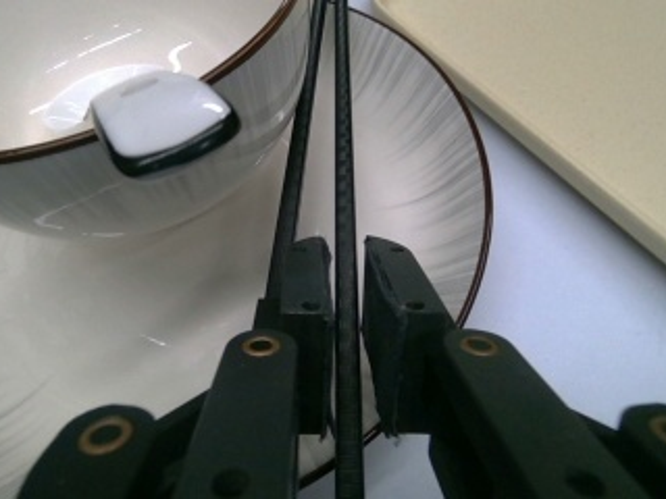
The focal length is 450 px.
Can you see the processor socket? No
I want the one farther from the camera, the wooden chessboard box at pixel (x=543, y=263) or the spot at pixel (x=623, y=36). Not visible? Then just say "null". null
